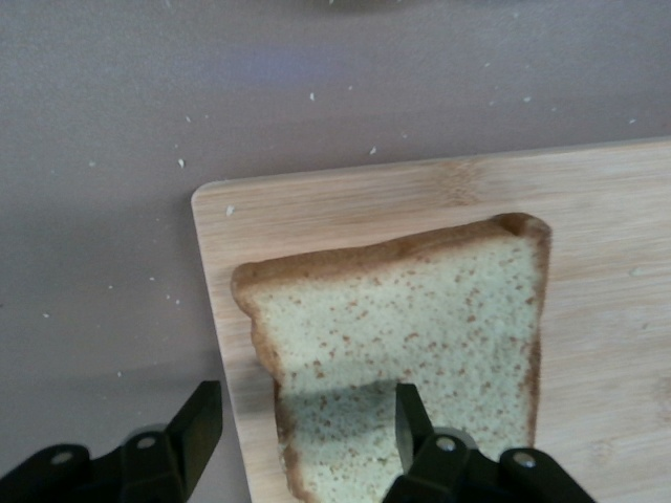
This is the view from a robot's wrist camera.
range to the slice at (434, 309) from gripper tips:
2.4 in
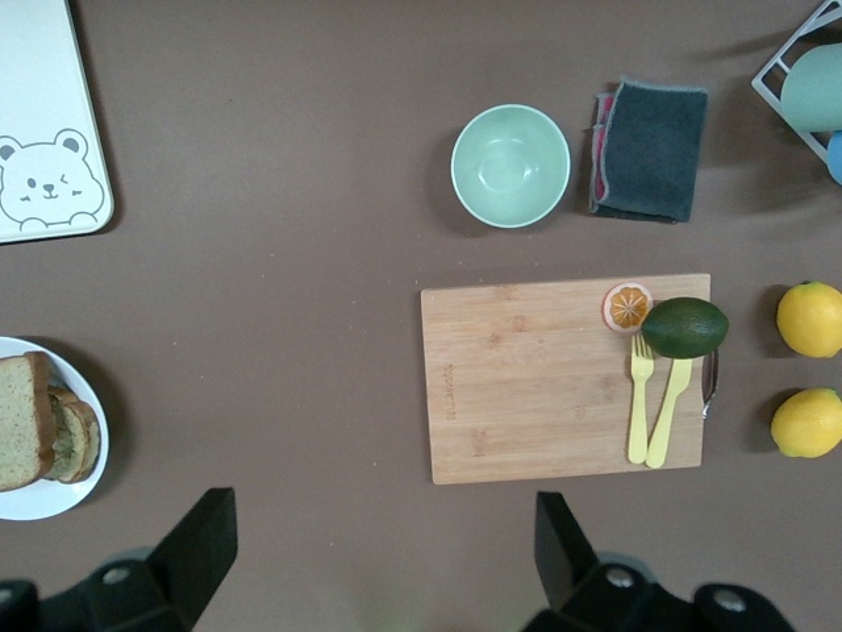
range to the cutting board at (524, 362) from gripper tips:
17.5 in
